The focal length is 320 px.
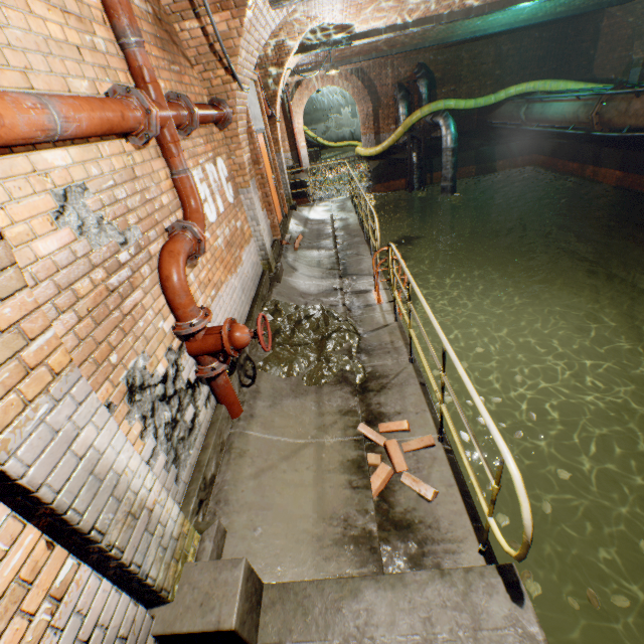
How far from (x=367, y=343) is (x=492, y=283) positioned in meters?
13.4

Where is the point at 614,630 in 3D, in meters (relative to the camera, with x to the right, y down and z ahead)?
(5.04, 5.32, 5.55)

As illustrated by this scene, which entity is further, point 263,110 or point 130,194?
point 263,110

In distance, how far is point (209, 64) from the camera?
4.15m

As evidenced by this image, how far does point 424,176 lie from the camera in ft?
52.3

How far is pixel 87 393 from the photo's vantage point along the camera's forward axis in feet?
5.05

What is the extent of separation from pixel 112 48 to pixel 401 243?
58.2ft

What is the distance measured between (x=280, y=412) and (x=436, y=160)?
17025 mm

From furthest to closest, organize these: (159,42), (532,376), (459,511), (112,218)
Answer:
(532,376) > (159,42) > (459,511) > (112,218)

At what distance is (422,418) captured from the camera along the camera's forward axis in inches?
141

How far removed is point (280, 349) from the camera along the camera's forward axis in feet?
14.8

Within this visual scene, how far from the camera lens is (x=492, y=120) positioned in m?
16.3

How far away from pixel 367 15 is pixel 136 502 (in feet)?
32.4

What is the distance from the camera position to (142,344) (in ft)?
7.59

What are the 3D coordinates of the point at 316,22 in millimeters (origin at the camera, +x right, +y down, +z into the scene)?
(-124, -6682, 7188)

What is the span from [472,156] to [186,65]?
1641cm

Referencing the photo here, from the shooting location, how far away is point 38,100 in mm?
1550

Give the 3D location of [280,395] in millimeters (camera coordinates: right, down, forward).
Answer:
(-503, 890, 3877)

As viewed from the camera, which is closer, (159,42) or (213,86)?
(159,42)

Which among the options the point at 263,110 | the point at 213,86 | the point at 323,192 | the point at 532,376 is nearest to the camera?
the point at 213,86

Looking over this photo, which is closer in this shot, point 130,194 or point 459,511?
point 130,194

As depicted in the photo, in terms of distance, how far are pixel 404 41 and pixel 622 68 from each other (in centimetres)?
977

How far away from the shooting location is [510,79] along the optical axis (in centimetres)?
1655
